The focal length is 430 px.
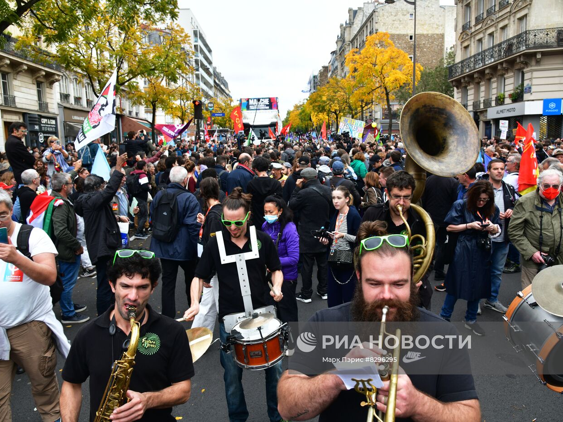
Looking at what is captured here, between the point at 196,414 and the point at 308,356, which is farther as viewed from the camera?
the point at 196,414

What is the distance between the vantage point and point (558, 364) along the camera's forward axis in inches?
128

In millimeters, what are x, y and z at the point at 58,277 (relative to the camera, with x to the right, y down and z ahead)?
(-1914, 568, 3720)

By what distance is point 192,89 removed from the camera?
3383cm

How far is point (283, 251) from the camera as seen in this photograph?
15.5 feet

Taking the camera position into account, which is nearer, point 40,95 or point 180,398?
point 180,398

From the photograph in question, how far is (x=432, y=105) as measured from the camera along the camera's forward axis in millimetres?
4165

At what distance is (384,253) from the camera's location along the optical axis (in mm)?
1924

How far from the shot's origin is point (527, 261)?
193 inches

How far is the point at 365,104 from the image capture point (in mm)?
36235

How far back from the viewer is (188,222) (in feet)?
17.3

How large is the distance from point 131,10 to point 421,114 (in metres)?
11.5

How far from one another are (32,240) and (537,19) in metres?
29.6

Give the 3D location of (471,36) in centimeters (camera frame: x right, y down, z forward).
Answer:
(1407, -1292, 3153)

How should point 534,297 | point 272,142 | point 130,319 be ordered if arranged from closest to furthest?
point 130,319 → point 534,297 → point 272,142

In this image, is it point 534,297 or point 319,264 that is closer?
point 534,297

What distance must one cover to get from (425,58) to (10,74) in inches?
1947

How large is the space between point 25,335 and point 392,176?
318 centimetres

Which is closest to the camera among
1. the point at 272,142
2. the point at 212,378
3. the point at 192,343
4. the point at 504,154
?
the point at 192,343

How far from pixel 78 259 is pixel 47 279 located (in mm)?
2753

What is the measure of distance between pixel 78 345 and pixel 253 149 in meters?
12.7

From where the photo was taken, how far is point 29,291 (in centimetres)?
317

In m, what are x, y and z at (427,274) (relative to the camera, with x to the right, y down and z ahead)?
(1.26, 0.55, 3.70)
